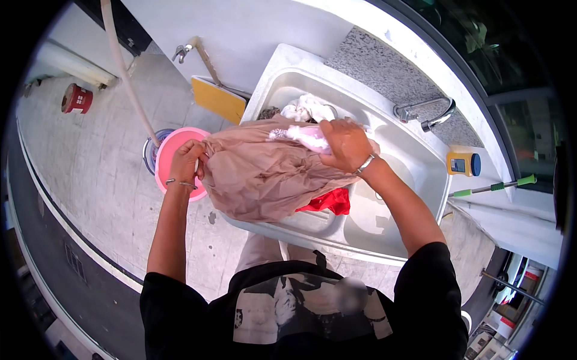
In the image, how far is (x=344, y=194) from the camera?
547 millimetres

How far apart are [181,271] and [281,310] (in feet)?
0.74

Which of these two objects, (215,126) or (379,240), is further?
(215,126)

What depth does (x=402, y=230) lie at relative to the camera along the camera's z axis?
0.30 m

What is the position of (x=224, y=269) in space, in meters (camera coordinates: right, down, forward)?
(-0.508, 0.652, 1.320)

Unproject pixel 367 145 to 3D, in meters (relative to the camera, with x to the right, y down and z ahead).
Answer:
(0.151, -0.080, 0.321)

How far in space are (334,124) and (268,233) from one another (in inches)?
12.71

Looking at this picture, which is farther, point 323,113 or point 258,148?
point 323,113

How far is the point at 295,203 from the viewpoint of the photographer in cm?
49.3

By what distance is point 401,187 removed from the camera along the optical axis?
297 millimetres

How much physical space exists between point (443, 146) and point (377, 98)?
0.38 m

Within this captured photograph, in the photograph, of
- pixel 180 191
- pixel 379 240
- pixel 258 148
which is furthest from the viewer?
pixel 379 240

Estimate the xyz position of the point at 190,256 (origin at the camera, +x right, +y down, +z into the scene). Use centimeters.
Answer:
(-78.6, 55.0, 127.3)

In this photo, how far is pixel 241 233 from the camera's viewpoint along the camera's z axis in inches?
51.14

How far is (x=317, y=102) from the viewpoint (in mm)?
492

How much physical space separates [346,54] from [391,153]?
51.5 cm

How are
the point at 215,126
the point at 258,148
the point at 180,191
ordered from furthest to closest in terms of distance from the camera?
the point at 215,126, the point at 258,148, the point at 180,191

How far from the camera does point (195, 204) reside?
120.7 cm

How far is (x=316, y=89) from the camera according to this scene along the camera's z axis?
0.52 metres

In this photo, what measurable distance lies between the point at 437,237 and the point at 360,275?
1518 millimetres

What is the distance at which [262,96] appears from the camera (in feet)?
1.47

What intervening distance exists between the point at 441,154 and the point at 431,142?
90 mm

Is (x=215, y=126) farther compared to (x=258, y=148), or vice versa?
(x=215, y=126)
